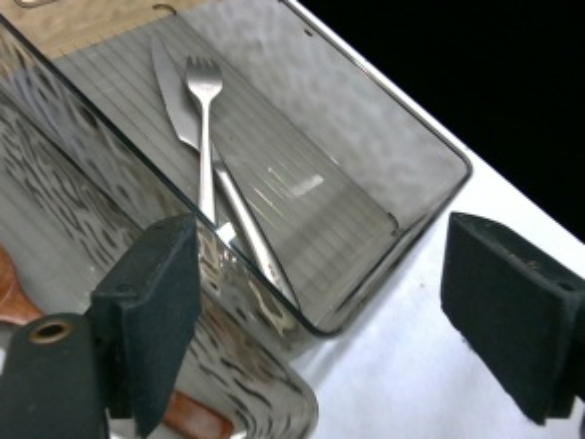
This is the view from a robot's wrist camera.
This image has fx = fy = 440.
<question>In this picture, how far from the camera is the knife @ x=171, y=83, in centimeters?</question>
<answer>around 30.7 cm</answer>
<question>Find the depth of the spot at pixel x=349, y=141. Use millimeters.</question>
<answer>around 308 mm</answer>
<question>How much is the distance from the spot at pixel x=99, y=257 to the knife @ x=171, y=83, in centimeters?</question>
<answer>around 14.7 cm</answer>
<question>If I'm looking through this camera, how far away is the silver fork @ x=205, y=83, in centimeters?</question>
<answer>around 30.1 cm</answer>
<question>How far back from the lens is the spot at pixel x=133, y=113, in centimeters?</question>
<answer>around 28.3 cm</answer>
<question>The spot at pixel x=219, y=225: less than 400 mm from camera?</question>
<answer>yes</answer>
